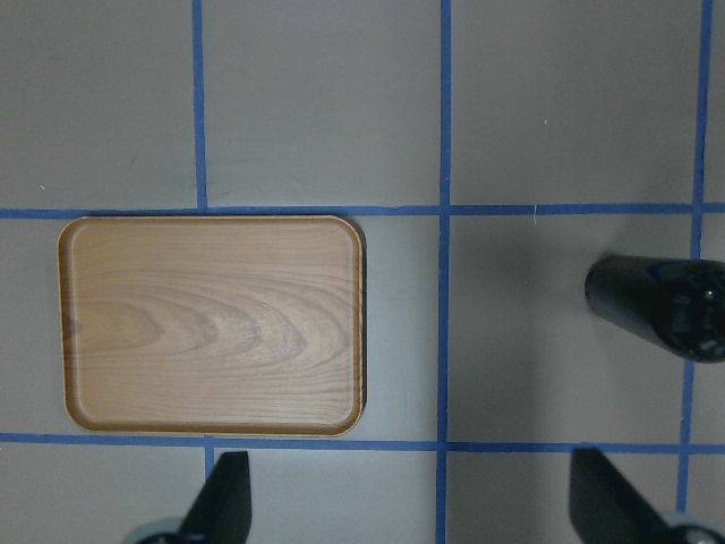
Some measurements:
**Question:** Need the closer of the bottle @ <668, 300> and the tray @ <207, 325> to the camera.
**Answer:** The bottle is closer to the camera.

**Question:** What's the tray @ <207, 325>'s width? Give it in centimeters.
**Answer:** Around 22.2cm across.

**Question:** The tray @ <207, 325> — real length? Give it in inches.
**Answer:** It comes to about 12.3in.

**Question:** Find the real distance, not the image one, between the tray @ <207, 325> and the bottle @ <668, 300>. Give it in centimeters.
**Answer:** roughly 41.2cm

